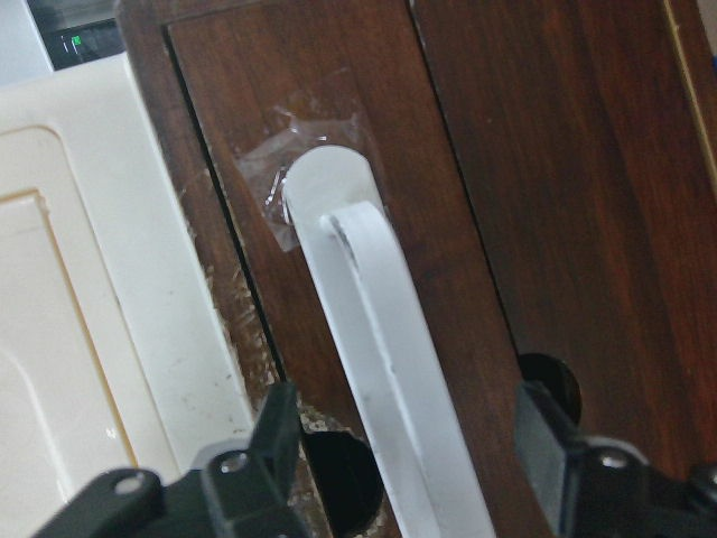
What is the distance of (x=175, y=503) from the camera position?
0.10 metres

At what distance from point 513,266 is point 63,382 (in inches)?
6.06

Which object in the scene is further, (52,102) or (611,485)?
(52,102)

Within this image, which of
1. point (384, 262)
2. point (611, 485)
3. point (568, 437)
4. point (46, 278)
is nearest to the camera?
point (611, 485)

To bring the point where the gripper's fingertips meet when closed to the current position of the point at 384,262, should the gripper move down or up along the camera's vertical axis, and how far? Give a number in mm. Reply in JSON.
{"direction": "up", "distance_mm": 40}

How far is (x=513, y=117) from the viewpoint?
187mm

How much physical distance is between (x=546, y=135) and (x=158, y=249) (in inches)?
5.51

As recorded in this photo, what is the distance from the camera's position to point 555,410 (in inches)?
4.97

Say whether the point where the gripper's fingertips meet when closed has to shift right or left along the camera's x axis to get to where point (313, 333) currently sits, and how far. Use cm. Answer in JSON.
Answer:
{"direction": "left", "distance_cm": 2.9}

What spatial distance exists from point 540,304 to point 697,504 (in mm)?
97

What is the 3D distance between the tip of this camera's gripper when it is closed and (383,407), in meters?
0.01

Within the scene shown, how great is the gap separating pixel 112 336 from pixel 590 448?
0.461ft

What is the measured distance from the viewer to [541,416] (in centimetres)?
12.8

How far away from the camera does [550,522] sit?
4.74 inches

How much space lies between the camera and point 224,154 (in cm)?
16.7

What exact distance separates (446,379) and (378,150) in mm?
82

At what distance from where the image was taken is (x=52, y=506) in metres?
0.16

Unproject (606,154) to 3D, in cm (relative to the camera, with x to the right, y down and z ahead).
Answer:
(8.9, -4.2, 19.4)

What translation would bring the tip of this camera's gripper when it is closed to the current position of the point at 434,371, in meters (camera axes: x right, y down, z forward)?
(0.007, -0.010, -0.015)

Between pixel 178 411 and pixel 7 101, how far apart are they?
11.1 cm

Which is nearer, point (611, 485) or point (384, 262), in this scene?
point (611, 485)

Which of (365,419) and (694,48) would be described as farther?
(694,48)

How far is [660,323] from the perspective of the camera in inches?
7.82

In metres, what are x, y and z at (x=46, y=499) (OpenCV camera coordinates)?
(-0.101, 0.073, 0.164)

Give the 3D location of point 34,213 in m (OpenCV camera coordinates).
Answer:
(-0.103, -0.017, 0.162)

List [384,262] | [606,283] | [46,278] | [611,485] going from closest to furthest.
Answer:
[611,485]
[384,262]
[46,278]
[606,283]

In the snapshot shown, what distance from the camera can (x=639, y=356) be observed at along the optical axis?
19.7 cm
